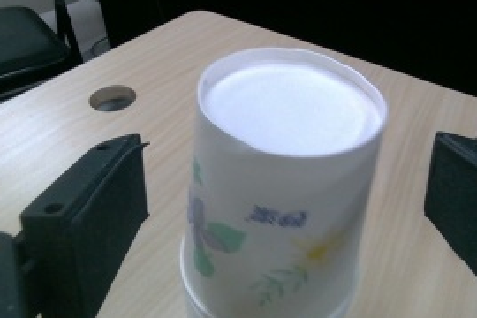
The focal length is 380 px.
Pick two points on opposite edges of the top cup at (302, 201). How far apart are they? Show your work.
Actual size ≈ 5.5 cm
Edge pixels: (190, 190), (364, 207)
Size in pixels = √((364 − 190)² + (207 − 190)²) = 175 px
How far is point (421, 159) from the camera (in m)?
0.366
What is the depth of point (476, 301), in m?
0.260
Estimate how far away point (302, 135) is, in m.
0.109
